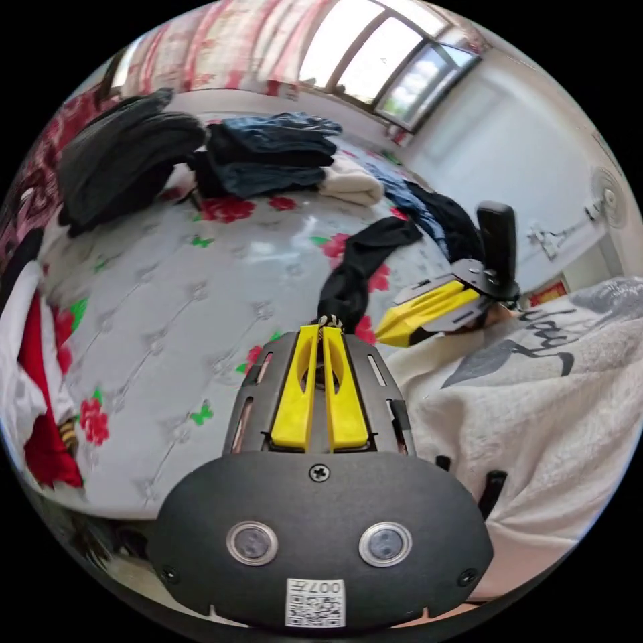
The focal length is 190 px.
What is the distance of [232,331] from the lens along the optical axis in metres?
0.290

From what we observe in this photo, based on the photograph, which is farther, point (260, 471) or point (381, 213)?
point (381, 213)

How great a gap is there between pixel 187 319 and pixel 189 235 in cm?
20.5

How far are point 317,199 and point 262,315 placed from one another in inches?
18.52

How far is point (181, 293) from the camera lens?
27.5 cm

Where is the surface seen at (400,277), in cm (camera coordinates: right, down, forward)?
(23.2, -14.8, 53.0)

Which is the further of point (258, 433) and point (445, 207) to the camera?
point (445, 207)

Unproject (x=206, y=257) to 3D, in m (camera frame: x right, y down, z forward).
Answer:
(-0.233, -0.138, 0.320)

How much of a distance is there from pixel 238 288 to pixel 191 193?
1.178 feet

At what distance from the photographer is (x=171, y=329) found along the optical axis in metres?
0.247

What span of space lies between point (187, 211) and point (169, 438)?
0.483 meters

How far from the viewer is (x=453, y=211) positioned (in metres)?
0.809

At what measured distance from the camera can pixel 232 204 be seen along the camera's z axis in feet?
1.316

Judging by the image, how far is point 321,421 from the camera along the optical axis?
0.276m

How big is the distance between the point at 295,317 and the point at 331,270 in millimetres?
154

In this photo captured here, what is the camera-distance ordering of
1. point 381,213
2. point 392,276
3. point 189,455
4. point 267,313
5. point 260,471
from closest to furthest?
1. point 260,471
2. point 189,455
3. point 267,313
4. point 392,276
5. point 381,213

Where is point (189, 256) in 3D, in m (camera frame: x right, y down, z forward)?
(-0.267, -0.141, 0.306)

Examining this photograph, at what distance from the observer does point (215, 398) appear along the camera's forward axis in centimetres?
23.9

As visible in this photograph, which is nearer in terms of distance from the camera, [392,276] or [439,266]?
[392,276]

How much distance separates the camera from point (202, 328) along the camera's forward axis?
27.1cm

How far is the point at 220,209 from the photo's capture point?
379 millimetres

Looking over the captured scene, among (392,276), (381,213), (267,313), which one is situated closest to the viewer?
(267,313)

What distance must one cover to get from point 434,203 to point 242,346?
124.5cm
